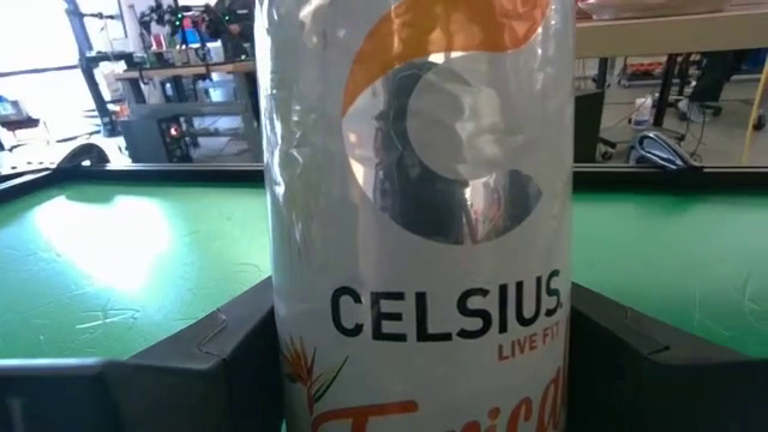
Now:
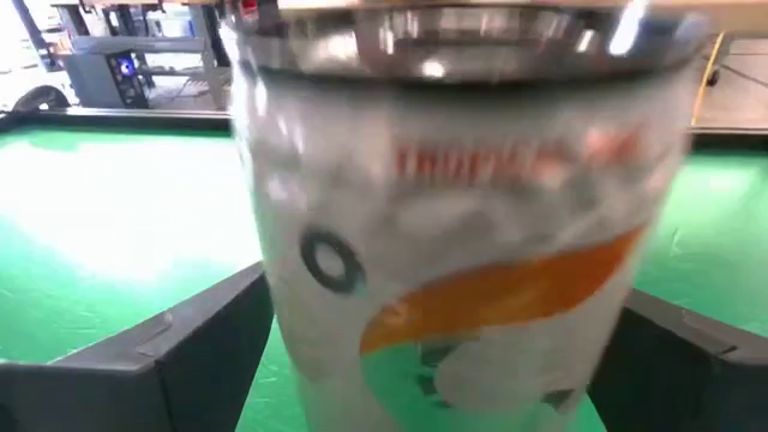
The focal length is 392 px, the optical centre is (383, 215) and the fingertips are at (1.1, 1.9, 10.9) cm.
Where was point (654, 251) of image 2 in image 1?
[721, 306]
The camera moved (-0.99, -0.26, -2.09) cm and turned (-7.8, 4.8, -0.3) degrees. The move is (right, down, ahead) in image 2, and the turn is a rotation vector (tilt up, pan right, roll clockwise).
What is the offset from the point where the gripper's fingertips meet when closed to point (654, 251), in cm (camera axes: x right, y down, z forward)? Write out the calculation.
In image 1: (721, 306)
Lens distortion: small
Without the rotation = (721, 306) rotated by (7.8, -4.8, 0.3) degrees = (661, 249)
Disparity in x = 661 − 654 = 7 px, too small to triangulate
Estimated depth ≈ 24.8 cm
Right of the camera ≈ 17.4 cm
Down from the camera ≈ 2.3 cm
From the fingertips = (right, down, depth) − fingertips = (17.4, 2.3, 24.8) − (1.1, 1.9, 10.9) = (16.3, 0.4, 13.9) cm
Is that point where the fingertips would close? no
